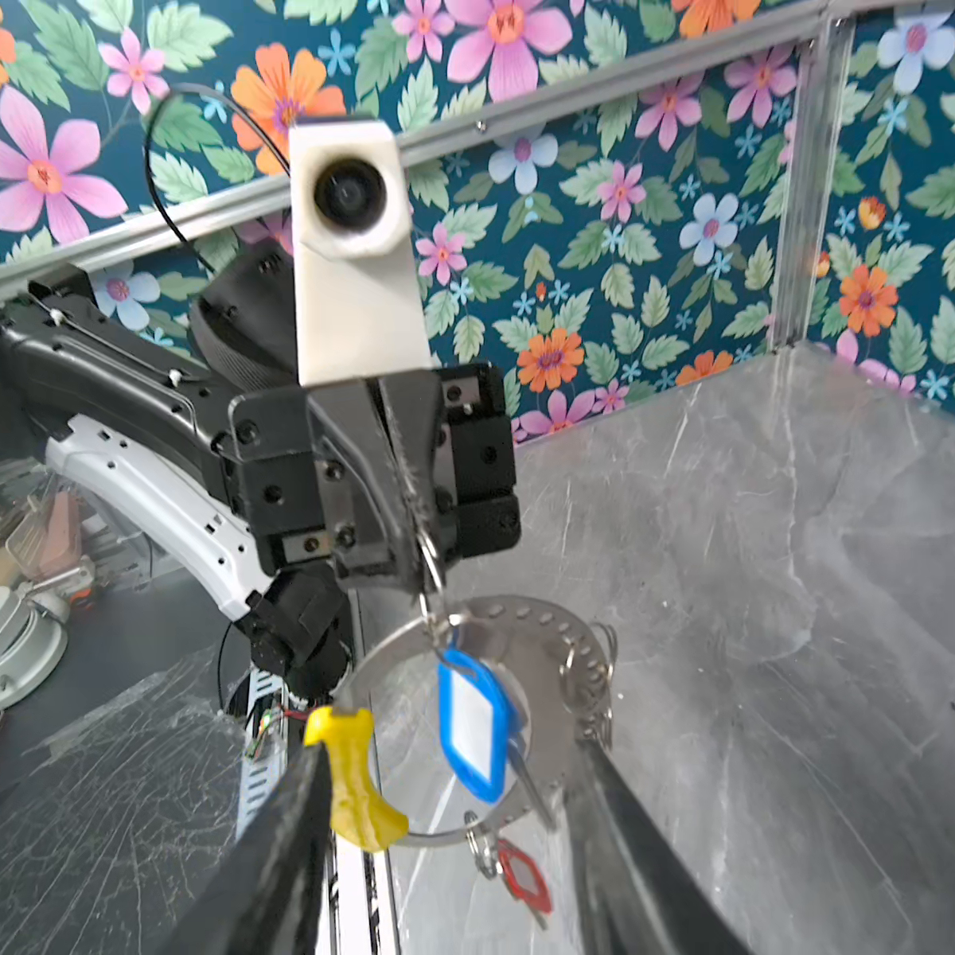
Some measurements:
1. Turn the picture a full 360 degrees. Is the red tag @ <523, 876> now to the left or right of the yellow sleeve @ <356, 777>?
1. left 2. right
2
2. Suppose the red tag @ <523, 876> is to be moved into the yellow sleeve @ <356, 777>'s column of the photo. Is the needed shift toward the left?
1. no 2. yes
2
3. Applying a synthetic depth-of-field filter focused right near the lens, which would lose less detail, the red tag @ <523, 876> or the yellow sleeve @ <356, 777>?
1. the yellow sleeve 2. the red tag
2
